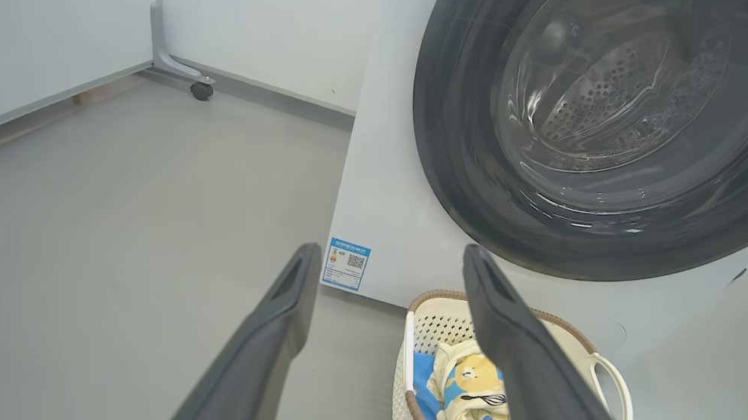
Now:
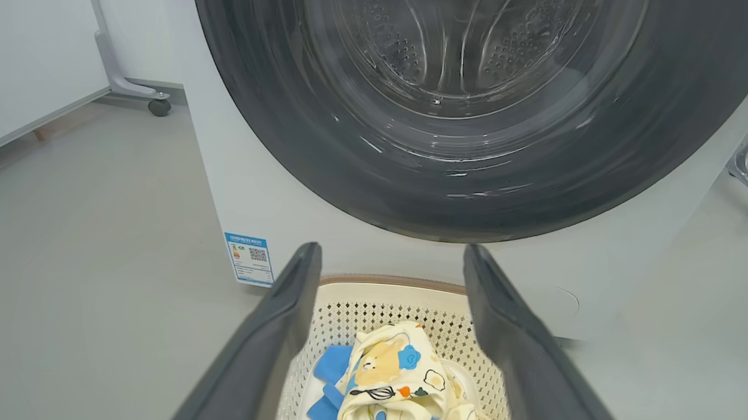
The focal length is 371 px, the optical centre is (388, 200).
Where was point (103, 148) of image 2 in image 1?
[147, 124]
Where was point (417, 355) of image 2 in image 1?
hidden
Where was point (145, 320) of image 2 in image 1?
[232, 311]
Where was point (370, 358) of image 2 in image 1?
[467, 368]
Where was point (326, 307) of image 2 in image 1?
[424, 318]
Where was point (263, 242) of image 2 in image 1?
[367, 251]
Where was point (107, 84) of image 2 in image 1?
[151, 58]
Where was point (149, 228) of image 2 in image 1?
[215, 217]
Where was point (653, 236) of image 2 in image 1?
[703, 290]
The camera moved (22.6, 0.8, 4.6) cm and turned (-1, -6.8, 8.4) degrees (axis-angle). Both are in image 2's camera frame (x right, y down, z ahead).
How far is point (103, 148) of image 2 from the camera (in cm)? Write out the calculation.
In image 1: (147, 124)
Lens distortion: small
With the camera's turn undone = (147, 124) rotated by (1, 6.8, -8.4) degrees = (197, 153)
Disparity in x = 197 - 103 = 94 px
Pixels from centre = 197 - 388 = -191 px
Depth = (focal length × move right - pixels from centre × move ahead) / disparity = (371 × 22.6 - (-191) × 4.6) / 94 = (8384.6 - (-878.6)) / 94 = 9263.2 / 94 = 98.5 cm
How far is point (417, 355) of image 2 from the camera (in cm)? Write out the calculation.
In image 1: hidden, so can't triangulate
Depth ≈ 43.0 cm
